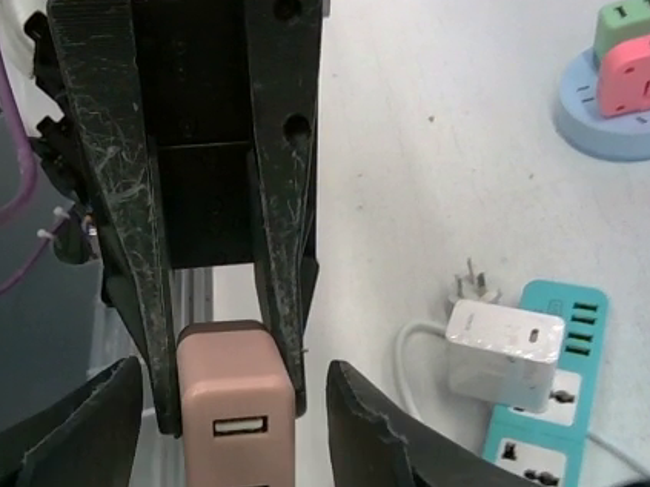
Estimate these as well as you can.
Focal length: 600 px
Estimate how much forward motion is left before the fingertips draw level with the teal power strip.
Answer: Around 6.5 cm to go.
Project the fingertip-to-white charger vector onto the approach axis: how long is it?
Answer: Approx. 9.2 cm.
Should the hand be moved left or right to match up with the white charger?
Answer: Looks like right.
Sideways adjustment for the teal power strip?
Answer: Just about 15.8 cm right.
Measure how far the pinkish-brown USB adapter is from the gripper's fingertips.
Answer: My estimate: 1.6 cm.
